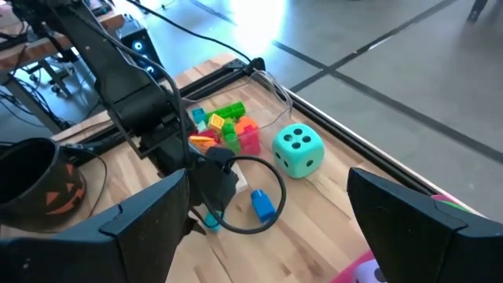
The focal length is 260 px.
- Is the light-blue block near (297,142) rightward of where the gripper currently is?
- yes
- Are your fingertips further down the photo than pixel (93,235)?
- no
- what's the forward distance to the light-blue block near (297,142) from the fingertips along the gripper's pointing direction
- 15 inches
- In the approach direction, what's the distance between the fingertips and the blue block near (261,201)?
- 12 inches
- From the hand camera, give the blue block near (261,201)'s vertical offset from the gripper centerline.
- 9 inches down
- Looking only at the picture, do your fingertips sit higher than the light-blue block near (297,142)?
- no
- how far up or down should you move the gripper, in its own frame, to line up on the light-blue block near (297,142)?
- 5 inches down
